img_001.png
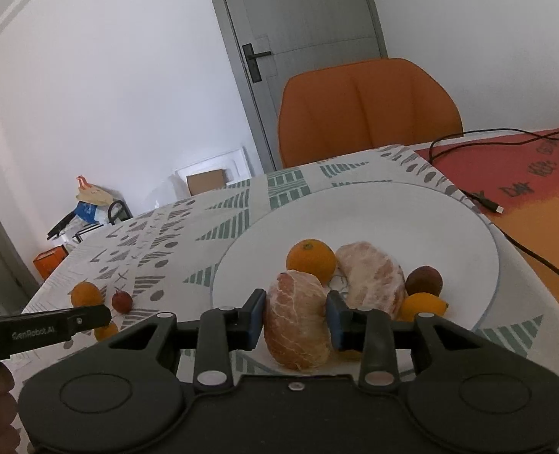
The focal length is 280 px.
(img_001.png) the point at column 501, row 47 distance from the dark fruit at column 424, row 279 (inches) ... 34.4
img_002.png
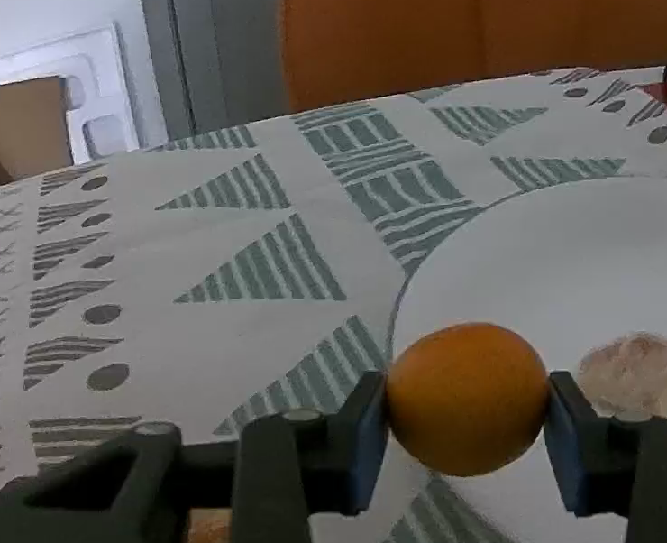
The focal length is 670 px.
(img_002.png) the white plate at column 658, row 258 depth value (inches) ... 10.3
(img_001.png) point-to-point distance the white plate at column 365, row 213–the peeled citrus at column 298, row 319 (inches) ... 6.5
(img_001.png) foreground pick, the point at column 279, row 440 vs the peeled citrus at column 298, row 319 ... point at column 279, row 440
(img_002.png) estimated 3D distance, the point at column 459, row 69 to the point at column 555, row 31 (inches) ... 5.0
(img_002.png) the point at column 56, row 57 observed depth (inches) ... 57.1
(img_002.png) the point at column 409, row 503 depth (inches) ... 8.2
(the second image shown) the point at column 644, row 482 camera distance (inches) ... 3.1
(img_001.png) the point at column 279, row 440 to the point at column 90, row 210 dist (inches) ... 77.9
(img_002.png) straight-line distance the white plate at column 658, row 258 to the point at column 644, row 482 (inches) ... 8.3
